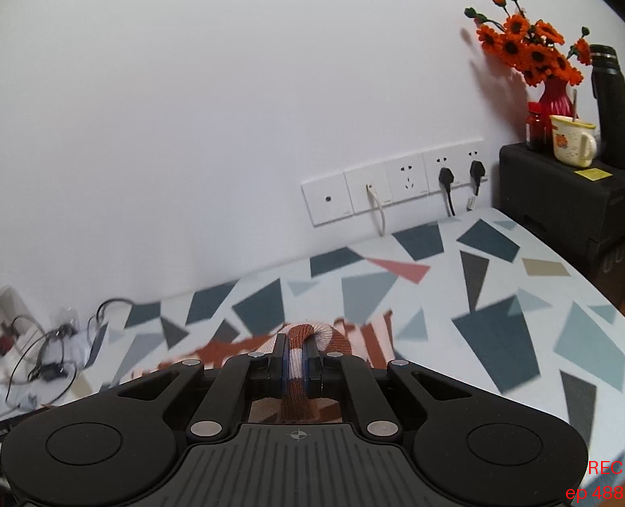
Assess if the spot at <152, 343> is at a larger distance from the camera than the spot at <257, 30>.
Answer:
Yes
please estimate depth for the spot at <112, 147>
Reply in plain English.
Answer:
Looks like 50.0 cm.
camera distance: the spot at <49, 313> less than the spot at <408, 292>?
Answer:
No
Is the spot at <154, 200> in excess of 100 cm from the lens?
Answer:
No
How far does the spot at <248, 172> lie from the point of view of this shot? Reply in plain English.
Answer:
Approximately 56.4 cm.
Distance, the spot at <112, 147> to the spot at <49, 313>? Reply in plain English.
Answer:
It's about 55.1 cm.
